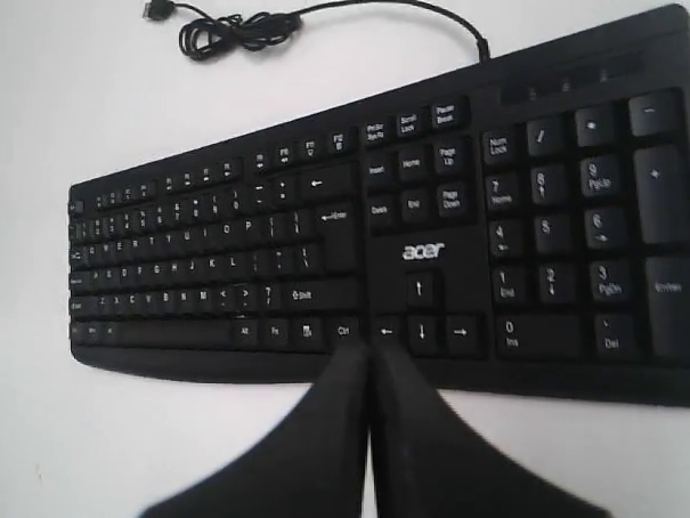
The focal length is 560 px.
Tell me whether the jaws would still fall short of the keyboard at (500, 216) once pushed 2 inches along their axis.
yes

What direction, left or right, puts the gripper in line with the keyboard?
right

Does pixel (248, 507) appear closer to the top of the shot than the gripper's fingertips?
no

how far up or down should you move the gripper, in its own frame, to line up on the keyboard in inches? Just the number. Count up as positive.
0.2

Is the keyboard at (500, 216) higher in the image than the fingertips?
yes

